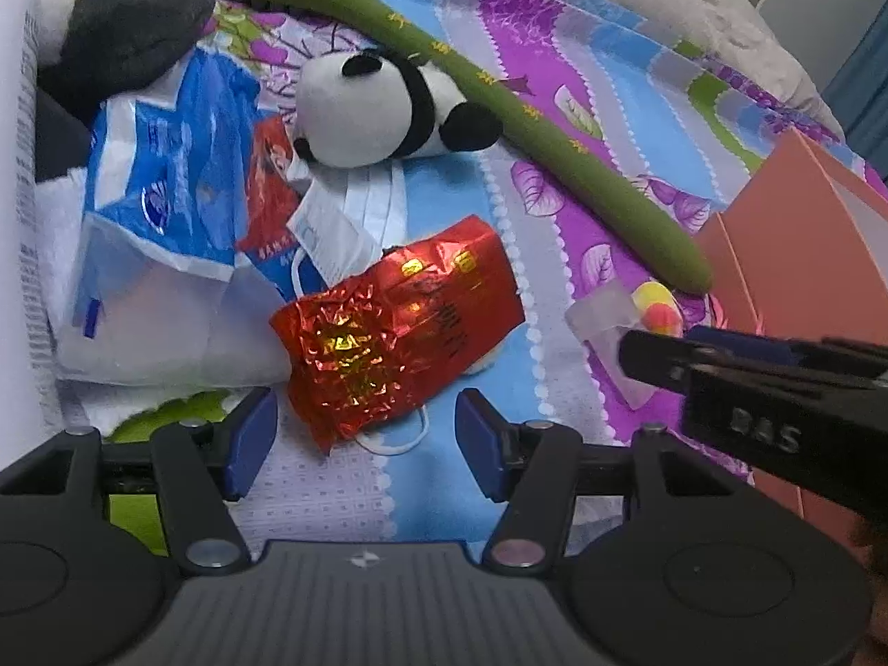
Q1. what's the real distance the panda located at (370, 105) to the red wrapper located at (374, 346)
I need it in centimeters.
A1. About 11.6 cm.

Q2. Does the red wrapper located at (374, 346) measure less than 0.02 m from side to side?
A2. No.

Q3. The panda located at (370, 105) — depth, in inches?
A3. That's 9.1 in.

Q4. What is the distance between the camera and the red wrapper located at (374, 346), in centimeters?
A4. 17.9 cm.

